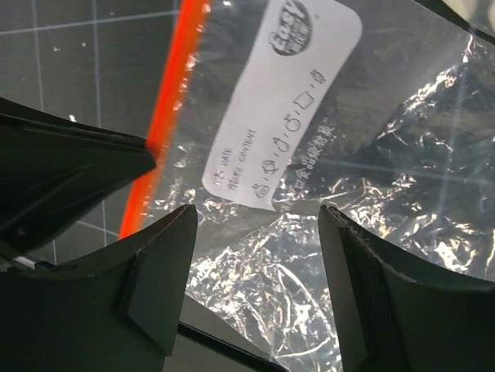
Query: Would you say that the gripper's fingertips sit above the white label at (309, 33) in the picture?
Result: No
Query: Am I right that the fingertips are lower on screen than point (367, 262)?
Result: No
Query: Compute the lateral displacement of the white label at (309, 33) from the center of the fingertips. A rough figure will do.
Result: Right by 33mm
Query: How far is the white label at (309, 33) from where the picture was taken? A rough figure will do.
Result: 212mm
